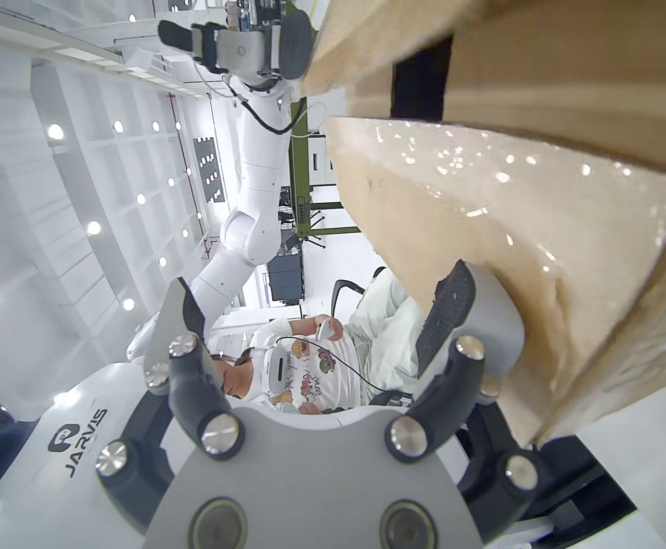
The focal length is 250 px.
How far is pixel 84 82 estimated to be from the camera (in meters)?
3.811

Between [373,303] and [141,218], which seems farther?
[141,218]

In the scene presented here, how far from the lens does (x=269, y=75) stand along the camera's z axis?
0.286m

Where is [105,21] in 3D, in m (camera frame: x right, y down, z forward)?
(-3.703, -4.213, 3.772)

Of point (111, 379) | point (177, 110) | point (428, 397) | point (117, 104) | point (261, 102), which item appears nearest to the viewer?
point (428, 397)

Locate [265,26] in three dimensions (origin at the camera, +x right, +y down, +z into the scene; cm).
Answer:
(-6.0, -25.6, 25.2)

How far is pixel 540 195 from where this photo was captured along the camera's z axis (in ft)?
0.209

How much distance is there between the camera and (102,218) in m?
4.215

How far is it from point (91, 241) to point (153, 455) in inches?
225.51

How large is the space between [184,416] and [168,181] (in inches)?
278.68

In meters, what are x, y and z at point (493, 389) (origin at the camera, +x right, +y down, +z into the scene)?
(0.052, 0.038, 0.071)

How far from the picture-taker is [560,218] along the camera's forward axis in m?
0.059

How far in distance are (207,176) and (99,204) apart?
2785 millimetres

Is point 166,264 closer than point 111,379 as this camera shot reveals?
No

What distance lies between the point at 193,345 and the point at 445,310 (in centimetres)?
8.4

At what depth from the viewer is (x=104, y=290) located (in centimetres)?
425.4

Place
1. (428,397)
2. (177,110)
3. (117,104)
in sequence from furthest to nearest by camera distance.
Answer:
(177,110)
(117,104)
(428,397)

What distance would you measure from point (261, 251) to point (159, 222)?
19.924 feet

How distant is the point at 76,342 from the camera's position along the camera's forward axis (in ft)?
12.523

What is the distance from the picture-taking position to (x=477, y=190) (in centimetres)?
8.6

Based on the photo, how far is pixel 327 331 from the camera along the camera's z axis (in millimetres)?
936

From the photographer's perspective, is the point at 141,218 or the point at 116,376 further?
the point at 141,218

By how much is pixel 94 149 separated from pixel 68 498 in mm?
5697
